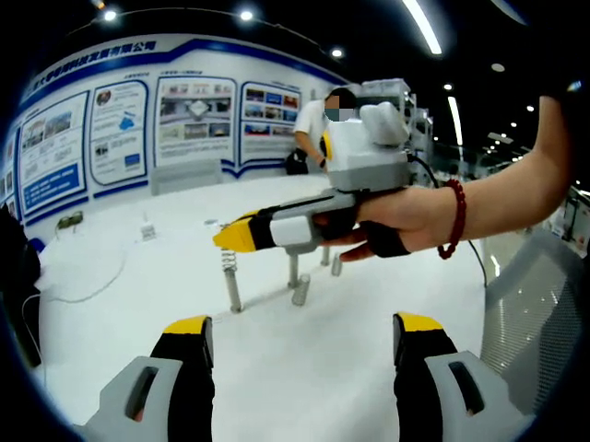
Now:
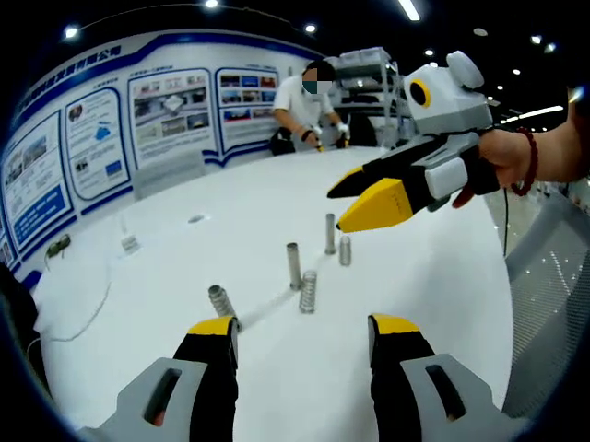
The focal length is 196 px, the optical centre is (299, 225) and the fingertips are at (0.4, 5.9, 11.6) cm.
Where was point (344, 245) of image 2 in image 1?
[337, 259]
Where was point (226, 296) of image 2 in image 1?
[235, 281]
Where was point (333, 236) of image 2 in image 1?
[328, 251]
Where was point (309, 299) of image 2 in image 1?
[301, 296]
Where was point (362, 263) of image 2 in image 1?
[351, 275]
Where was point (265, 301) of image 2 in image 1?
[266, 292]
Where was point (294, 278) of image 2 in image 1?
[292, 278]
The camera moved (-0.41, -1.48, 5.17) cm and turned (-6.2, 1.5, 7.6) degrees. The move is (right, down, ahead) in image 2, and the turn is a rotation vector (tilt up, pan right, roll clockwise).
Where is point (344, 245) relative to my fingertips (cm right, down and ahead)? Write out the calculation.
Same point in image 1: (337, 259)
Lens distortion: small
Corrected for the turn = (337, 259) rotated by (6.2, -1.5, -7.6) degrees = (334, 233)
Shift in y = 233 - 245 = -12 px
Pixels from centre = 233 - 225 = 8 px
Depth = (focal length * move down - pixels from centre * move ahead) / shift = (196 * (-1.48) - 8 * 5.17) / (-12) = (-290.08 - 41.36) / (-12) = -331.44 / (-12) = 27.6 cm
Right of the camera: about 6.5 cm
Down from the camera: about 2.8 cm
Offset = (right, down, depth) - fingertips = (6.5, 2.8, 27.6) - (0.4, 5.9, 11.6) = (6.1, -3.1, 16.0) cm
Would the fingertips close on that exact spot? no
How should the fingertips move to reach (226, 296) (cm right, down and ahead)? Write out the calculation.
Same point in image 1: (235, 281)
Lens distortion: too large to triangulate
Depth by eye: about 15.1 cm
Right of the camera: about -6.2 cm
Down from the camera: about 6.1 cm
Offset = (right, down, depth) - fingertips = (-6.2, 6.1, 15.1) - (0.4, 5.9, 11.6) = (-6.6, 0.2, 3.5) cm
Would the fingertips close on that exact spot? no
